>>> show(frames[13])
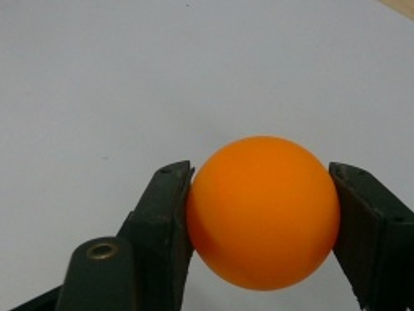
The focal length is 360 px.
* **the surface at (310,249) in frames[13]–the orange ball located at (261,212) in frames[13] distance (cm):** 1.4
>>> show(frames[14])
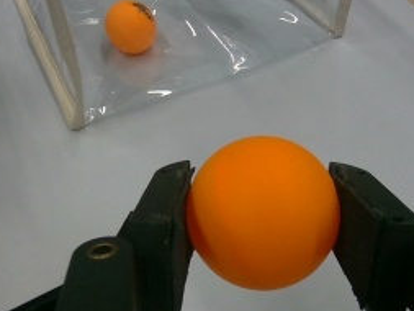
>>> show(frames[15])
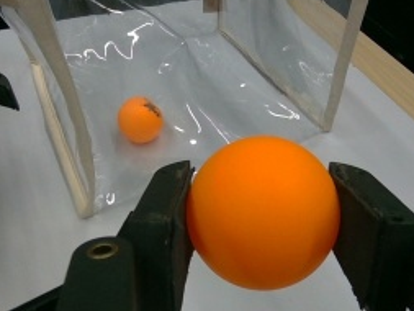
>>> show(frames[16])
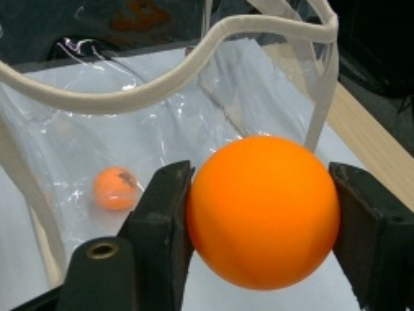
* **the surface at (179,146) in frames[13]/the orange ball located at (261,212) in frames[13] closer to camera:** orange ball located at (261,212) in frames[13]
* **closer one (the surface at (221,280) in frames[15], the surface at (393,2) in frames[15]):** surface at (221,280) in frames[15]
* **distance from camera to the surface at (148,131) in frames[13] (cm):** 20.9
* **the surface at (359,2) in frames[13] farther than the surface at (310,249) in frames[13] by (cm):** 19.7
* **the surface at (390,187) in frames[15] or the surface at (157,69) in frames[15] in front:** surface at (390,187) in frames[15]
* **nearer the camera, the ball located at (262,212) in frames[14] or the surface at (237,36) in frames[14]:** ball located at (262,212) in frames[14]
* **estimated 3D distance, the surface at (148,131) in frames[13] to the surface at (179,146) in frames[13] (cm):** 2.0
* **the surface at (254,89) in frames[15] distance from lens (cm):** 39.3
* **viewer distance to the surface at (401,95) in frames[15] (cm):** 43.5
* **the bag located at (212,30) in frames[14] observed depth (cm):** 32.4
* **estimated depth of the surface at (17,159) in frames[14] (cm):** 24.6
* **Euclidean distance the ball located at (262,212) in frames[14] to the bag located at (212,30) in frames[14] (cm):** 28.2
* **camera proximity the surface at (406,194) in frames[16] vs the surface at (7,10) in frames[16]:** surface at (7,10) in frames[16]
